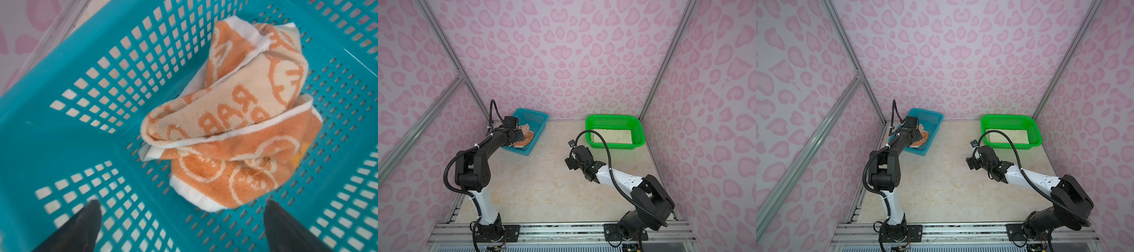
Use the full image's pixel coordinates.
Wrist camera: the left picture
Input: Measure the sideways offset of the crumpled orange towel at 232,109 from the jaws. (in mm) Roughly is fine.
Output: Right 46 mm
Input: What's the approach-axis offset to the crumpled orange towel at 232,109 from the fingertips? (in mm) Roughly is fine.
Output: Approx. 70 mm
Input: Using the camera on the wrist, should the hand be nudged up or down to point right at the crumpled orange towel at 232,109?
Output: Up
